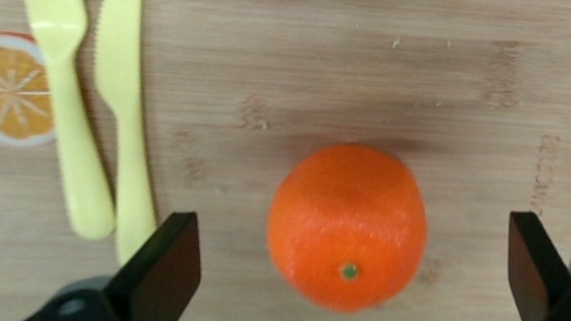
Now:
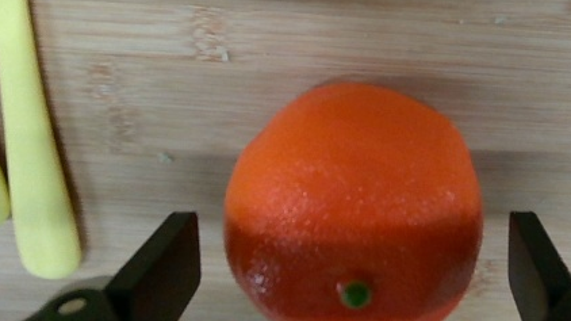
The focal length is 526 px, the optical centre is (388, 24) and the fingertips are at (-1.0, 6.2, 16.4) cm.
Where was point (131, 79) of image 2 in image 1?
[202, 139]
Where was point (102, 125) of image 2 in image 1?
[180, 169]
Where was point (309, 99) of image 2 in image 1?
[319, 154]
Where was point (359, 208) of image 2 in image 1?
[351, 222]
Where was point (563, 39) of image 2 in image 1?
[479, 115]
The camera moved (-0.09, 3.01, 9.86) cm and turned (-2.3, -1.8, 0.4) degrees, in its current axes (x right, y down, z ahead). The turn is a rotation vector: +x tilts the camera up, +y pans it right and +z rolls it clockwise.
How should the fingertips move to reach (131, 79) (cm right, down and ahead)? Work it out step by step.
Same point in image 1: (202, 139)
Lens distortion: small
Corrected for the turn = (202, 139) rotated by (2.3, 1.8, -0.4) degrees = (222, 117)
Disparity in x = 222 - 131 = 91 px
Pixels from centre = 222 - 388 = -166 px
Depth = (focal length × move right - pixels from centre × move ahead) / disparity = (526 × (-0.09) - (-166) × 9.86) / 91 = (-47.34 - (-1636.76)) / 91 = 1589.42 / 91 = 17.5 cm
Right of the camera = (x - centre x) × depth / focal length = (131 - 388) × 17.5 / 526 = -8.6 cm
Down from the camera = (y - centre y) × depth / focal length = (79 - 24) × 17.5 / 526 = 1.8 cm
From the fingertips = (right, down, depth) - fingertips = (-8.6, 1.8, 17.5) - (-1.0, 6.2, 16.4) = (-7.6, -4.4, 1.1) cm
Would closing now pinch that exact spot? no
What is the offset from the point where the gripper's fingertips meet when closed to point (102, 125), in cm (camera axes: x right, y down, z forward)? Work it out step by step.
Same point in image 1: (180, 169)
Lens distortion: small
Corrected for the turn = (180, 169) rotated by (2.3, 1.8, -0.4) degrees = (202, 146)
Disparity in x = 202 - 102 = 100 px
Pixels from centre = 202 - 388 = -186 px
Depth = (focal length × move right - pixels from centre × move ahead) / disparity = (526 × (-0.09) - (-186) × 9.86) / 100 = (-47.34 - (-1833.96)) / 100 = 1786.62 / 100 = 17.9 cm
Right of the camera = (x - centre x) × depth / focal length = (102 - 388) × 17.9 / 526 = -9.7 cm
Down from the camera = (y - centre y) × depth / focal length = (125 - 24) × 17.9 / 526 = 3.4 cm
From the fingertips = (right, down, depth) - fingertips = (-9.7, 3.4, 17.9) - (-1.0, 6.2, 16.4) = (-8.7, -2.8, 1.5) cm
Would closing now pinch that exact spot? no
